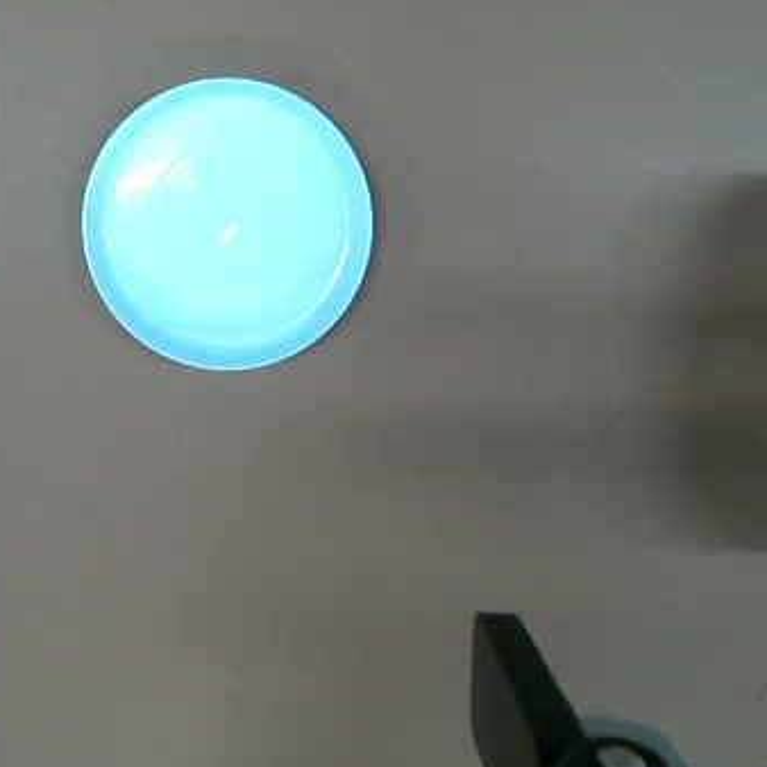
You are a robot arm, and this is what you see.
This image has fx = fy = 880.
1. Measured side to side, is the light blue plate larger than 0.4 meters? (yes/no)
No.
2. For this image, determine the depth of the light blue plate.
Roughly 0.570 meters.
